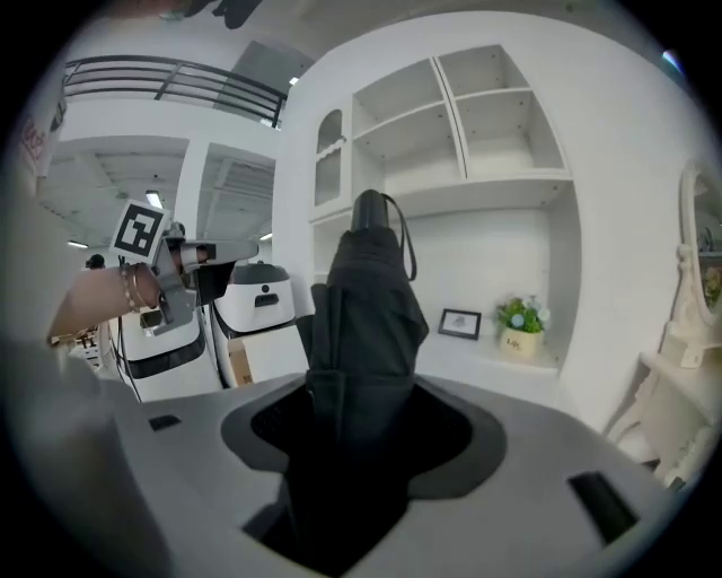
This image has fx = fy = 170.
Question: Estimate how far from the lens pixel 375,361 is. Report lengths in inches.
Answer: roughly 3.1 in

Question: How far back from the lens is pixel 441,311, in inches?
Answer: roughly 27.2 in

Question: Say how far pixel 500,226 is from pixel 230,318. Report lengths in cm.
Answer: roughly 138.2 cm

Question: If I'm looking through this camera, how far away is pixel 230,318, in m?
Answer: roughly 0.840 m

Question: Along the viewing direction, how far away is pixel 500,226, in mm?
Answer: roughly 508 mm

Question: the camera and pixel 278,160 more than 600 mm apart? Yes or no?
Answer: yes

